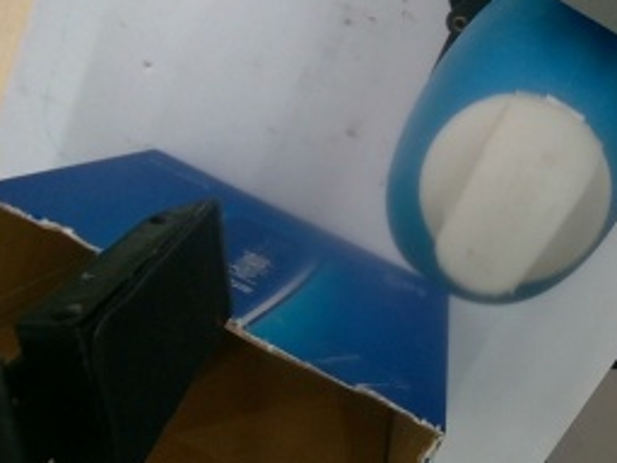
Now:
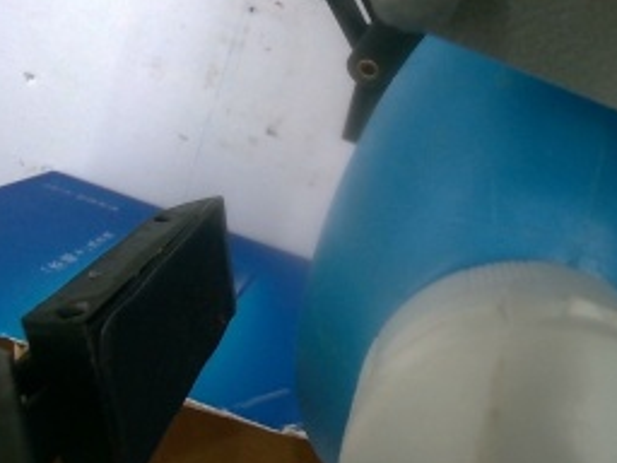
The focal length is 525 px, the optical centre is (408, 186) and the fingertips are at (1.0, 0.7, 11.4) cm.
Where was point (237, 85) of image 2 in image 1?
[325, 88]
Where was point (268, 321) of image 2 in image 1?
[337, 298]
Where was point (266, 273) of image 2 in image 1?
[332, 258]
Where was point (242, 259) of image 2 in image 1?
[310, 245]
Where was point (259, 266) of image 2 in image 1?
[325, 252]
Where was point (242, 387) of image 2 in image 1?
[319, 346]
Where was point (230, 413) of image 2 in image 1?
[311, 365]
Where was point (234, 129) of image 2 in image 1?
[318, 127]
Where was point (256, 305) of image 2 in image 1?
[327, 282]
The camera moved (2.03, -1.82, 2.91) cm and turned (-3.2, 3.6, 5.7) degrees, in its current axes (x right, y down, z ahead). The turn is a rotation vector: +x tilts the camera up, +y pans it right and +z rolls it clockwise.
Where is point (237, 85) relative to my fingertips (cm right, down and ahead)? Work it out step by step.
Same point in image 1: (325, 88)
Lens distortion: small
Corrected for the turn = (325, 88) rotated by (3.2, -3.6, -5.7) degrees = (279, 67)
Disparity in x = 279 - 237 = 42 px
Pixels from centre = 279 - 408 = -129 px
Depth = (focal length · move right - pixels from centre · move ahead) / disparity = (525 · 2.03 - (-129) · 2.91) / 42 = (1065.75 - (-375.39)) / 42 = 1441.14 / 42 = 34.3 cm
Right of the camera = (x - centre x) · depth / focal length = (237 - 408) · 34.3 / 525 = -11.2 cm
Down from the camera = (y - centre y) · depth / focal length = (85 - 186) · 34.3 / 525 = -6.6 cm
Offset = (right, down, depth) - fingertips = (-11.2, -6.6, 34.3) - (1.0, 0.7, 11.4) = (-12.2, -7.3, 22.9) cm
Would the fingertips close on that exact spot? no
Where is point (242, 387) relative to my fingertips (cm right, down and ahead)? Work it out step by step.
Same point in image 1: (319, 346)
Lens distortion: small
Corrected for the turn = (319, 346) rotated by (3.2, -3.6, -5.7) degrees = (301, 326)
Disparity in y = 326 - 387 = -61 px
Pixels from centre = 326 - 186 = 140 px
Depth = (focal length · move down - pixels from centre · move ahead) / disparity = (525 · (-1.82) - 140 · 2.91) / (-61) = (-955.5 - 407.4) / (-61) = -1362.9 / (-61) = 22.3 cm
Right of the camera = (x - centre x) · depth / focal length = (242 - 408) · 22.3 / 525 = -7.1 cm
Down from the camera = (y - centre y) · depth / focal length = (387 - 186) · 22.3 / 525 = 8.5 cm
Offset = (right, down, depth) - fingertips = (-7.1, 8.5, 22.3) - (1.0, 0.7, 11.4) = (-8.1, 7.8, 10.9) cm
Would the fingertips close on that exact spot? no
